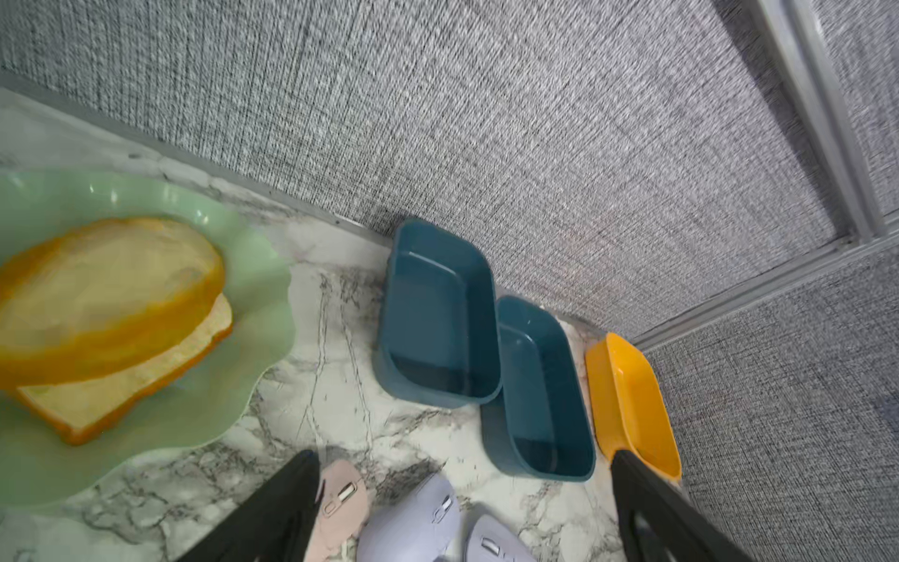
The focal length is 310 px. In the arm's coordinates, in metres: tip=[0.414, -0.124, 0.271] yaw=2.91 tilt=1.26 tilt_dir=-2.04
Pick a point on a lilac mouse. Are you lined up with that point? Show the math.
Lilac mouse: at (410, 531)
Going straight down, the gripper lands at: (271, 534)
Offset right in the picture ~ 0.107 m
Offset up in the picture ~ 0.005 m
Picture right, in the arm's axes = (cos(yaw), sin(yaw)) = (cos(2.91), sin(2.91)) = (-0.973, 0.230)
Picture up, in the arm's axes = (-sin(yaw), cos(yaw)) = (-0.230, -0.973)
Move = offset right * picture right + offset up * picture up = 0.107 * (-0.973, 0.230) + 0.005 * (-0.230, -0.973) = (-0.105, 0.020) m
New position = tip + move = (0.414, -0.124) + (-0.105, 0.020) = (0.309, -0.104) m
Distance to move = sqrt((-0.105)**2 + 0.020**2) = 0.107 m
Lined up (within 0.02 m)? 0.107 >= 0.02, so no
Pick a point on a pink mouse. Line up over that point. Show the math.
Pink mouse: at (342, 518)
Going straight down, the gripper lands at: (271, 534)
Offset right in the picture ~ 0.044 m
Offset up in the picture ~ 0.010 m
Picture right, in the arm's axes = (cos(yaw), sin(yaw)) = (cos(2.91), sin(2.91)) = (-0.973, 0.230)
Picture up, in the arm's axes = (-sin(yaw), cos(yaw)) = (-0.230, -0.973)
Move = offset right * picture right + offset up * picture up = 0.044 * (-0.973, 0.230) + 0.010 * (-0.230, -0.973) = (-0.045, 0.000) m
New position = tip + move = (0.414, -0.124) + (-0.045, 0.000) = (0.369, -0.124) m
Distance to move = sqrt((-0.045)**2 + 0.000**2) = 0.045 m
Lined up before the move (within 0.02 m)? 0.045 >= 0.02, so no
